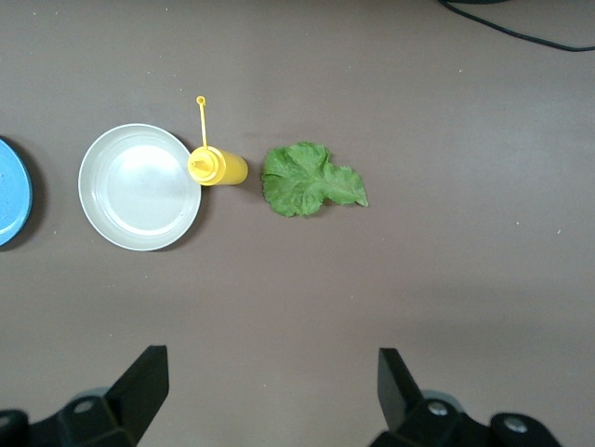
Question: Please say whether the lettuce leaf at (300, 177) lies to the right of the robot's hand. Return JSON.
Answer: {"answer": true}

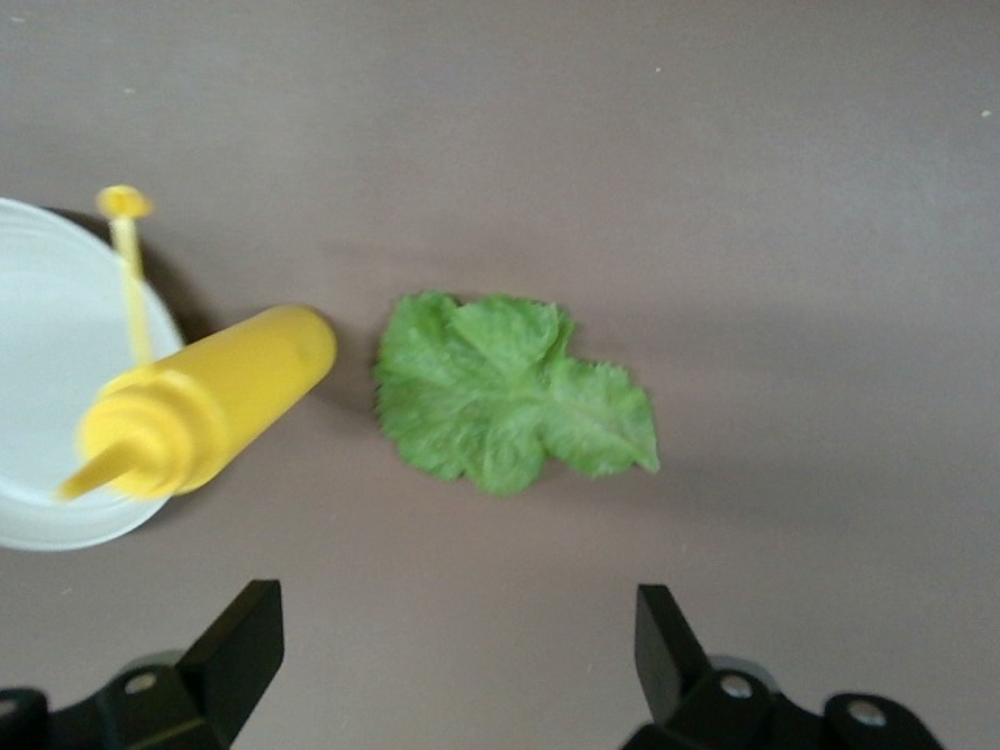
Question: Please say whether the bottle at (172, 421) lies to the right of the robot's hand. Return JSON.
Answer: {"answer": false}

